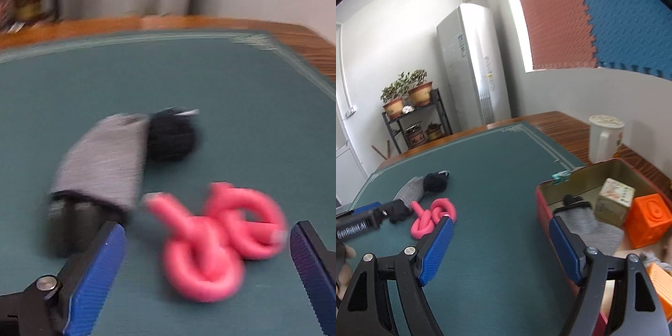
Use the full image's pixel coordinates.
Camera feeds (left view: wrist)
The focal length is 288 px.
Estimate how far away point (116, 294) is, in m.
0.171
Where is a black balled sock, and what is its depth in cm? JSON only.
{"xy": [173, 134], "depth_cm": 24.1}
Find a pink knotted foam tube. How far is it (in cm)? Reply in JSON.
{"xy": [220, 241], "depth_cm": 19.3}
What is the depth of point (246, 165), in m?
0.283
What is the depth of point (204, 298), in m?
0.166
